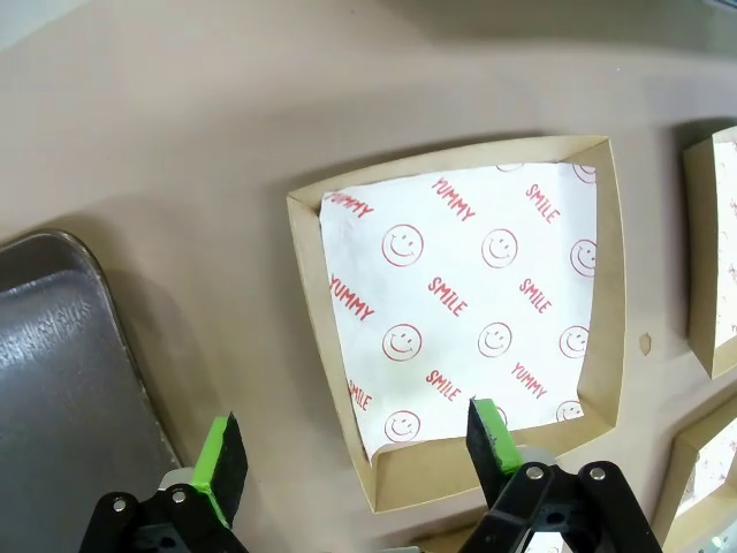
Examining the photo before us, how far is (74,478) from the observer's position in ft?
0.60

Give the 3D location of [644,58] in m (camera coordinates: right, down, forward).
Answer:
(0.162, -0.129, 0.174)

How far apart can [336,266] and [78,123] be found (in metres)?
0.14

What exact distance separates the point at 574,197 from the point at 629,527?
0.15 meters

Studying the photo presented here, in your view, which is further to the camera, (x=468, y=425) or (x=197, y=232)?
(x=197, y=232)

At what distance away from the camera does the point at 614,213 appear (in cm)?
16.5

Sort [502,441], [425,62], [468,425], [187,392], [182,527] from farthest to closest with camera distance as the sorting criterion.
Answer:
[187,392], [425,62], [468,425], [502,441], [182,527]

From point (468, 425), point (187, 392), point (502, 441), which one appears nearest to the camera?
point (502, 441)

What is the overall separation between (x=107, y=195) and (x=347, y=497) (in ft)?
0.64

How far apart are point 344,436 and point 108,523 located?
11.9 cm

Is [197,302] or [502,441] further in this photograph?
[197,302]

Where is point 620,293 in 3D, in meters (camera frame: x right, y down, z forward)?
(0.123, 0.004, 0.172)

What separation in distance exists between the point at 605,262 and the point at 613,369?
55 mm

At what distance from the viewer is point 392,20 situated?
0.516ft

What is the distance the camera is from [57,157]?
151 millimetres

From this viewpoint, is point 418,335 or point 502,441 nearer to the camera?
point 502,441

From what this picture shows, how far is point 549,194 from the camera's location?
0.575ft

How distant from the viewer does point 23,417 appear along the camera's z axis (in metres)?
0.17

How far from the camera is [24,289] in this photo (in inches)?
6.22

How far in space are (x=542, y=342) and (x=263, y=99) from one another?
0.579 ft

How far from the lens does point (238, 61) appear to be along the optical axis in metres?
0.15

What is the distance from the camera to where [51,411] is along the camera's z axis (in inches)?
6.85

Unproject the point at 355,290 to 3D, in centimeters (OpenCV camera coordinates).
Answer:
(-0.3, 0.3, 18.1)
